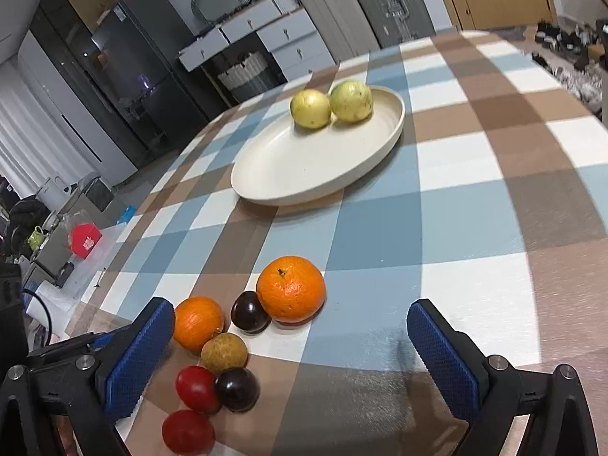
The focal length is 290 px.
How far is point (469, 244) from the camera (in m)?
0.148
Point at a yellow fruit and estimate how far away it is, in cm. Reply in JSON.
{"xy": [309, 106], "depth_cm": 31.6}
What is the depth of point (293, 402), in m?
0.137
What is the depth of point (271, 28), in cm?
150.0
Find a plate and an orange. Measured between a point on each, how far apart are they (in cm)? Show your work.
Plate: pixel (288, 165), depth ~ 31.5 cm
Orange: pixel (291, 290), depth ~ 15.7 cm
Difference across the image ~ 10.1 cm
Depth difference = 31.5 - 15.7 = 15.8 cm
Total distance = sqrt(difference across the image**2 + depth difference**2) = sqrt(10.1**2 + 15.8**2) = 18.8 cm
